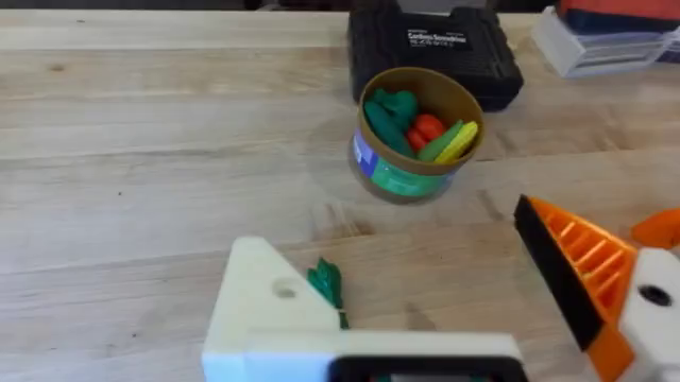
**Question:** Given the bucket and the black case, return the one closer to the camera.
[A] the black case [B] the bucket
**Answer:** B

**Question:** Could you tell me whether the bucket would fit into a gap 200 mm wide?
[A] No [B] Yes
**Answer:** B

